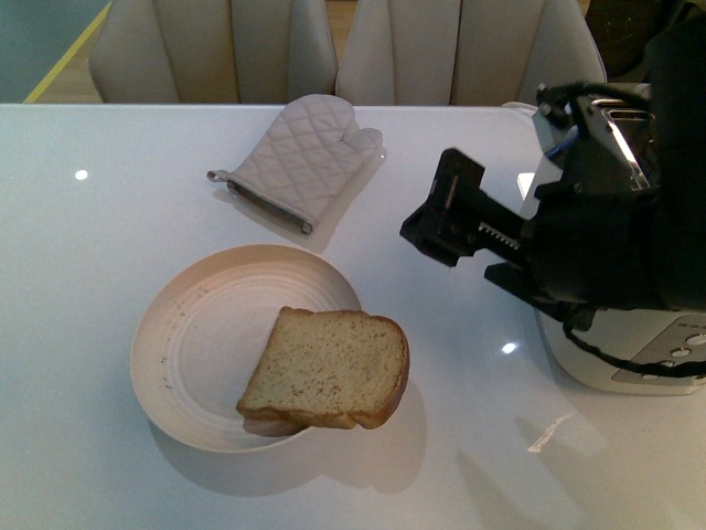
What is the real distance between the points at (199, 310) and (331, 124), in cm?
35.2
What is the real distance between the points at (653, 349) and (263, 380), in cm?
32.0
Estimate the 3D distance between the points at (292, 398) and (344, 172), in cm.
32.1
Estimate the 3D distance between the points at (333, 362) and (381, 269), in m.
0.17
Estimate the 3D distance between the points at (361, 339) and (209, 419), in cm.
15.8
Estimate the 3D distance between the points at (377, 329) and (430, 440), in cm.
11.8
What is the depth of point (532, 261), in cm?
23.9
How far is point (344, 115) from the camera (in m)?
0.67
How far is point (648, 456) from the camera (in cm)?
39.6
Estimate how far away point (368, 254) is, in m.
0.53
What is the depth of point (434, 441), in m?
0.40
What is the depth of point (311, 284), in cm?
48.9
